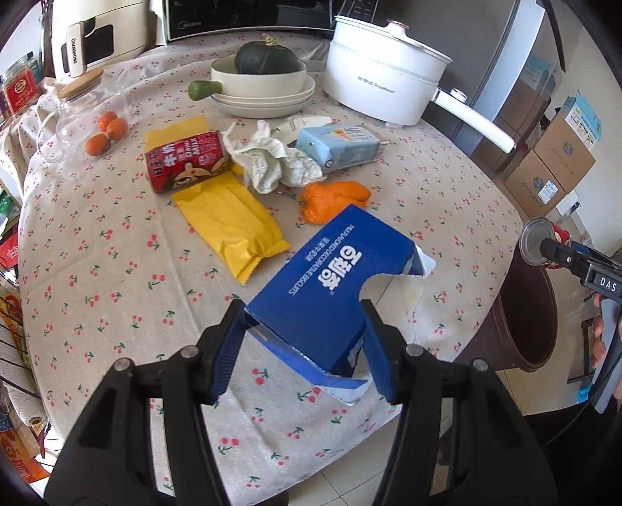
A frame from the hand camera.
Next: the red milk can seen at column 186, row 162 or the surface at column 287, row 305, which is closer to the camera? the surface at column 287, row 305
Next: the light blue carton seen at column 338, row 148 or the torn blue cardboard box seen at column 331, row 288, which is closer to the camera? the torn blue cardboard box
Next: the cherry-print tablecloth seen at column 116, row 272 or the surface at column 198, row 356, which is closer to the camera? the surface at column 198, row 356
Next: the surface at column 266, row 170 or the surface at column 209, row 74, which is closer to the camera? the surface at column 266, row 170
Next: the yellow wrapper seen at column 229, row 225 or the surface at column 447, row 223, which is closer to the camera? the yellow wrapper seen at column 229, row 225
